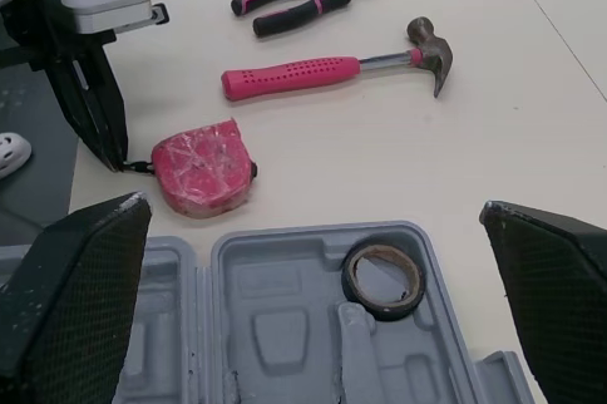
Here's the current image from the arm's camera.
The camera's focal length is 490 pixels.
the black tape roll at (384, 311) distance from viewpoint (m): 0.249
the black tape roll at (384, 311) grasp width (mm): 44
